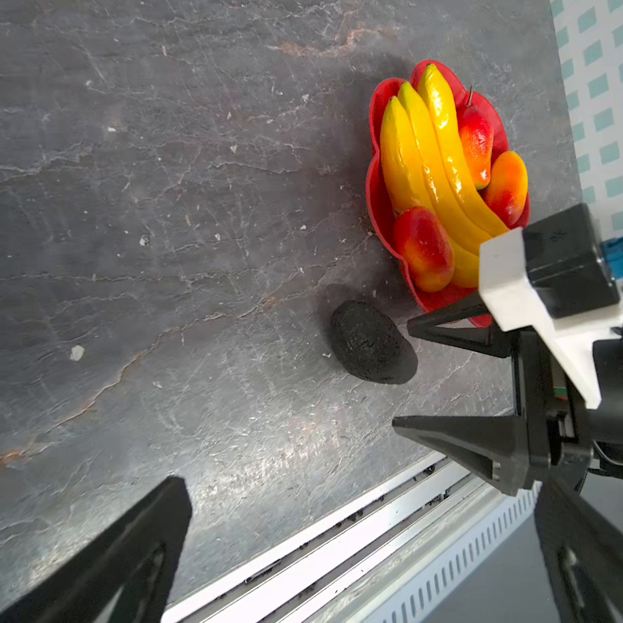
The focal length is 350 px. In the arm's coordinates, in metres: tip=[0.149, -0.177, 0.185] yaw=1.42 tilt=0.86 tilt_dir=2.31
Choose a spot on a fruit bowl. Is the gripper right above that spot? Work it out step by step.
Fruit bowl: pixel (500, 141)
Spot straight below the gripper: (199, 421)
Error right in the picture ≈ 0.300 m
Error up in the picture ≈ 0.274 m
Picture right, in the arm's axes = (cos(yaw), sin(yaw)) = (cos(1.42), sin(1.42)) = (0.150, 0.989)
Picture up, in the arm's axes = (-sin(yaw), cos(yaw)) = (-0.989, 0.150)
Move = error right × picture right + error up × picture up = 0.300 × (0.150, 0.989) + 0.274 × (-0.989, 0.150) = (-0.226, 0.338) m
New position = tip + move = (0.149, -0.177) + (-0.226, 0.338) = (-0.077, 0.161) m
Length of the move = √((-0.226)² + 0.338²) = 0.407 m
Lined up (within 0.02 m)? 0.407 ≥ 0.02, so no
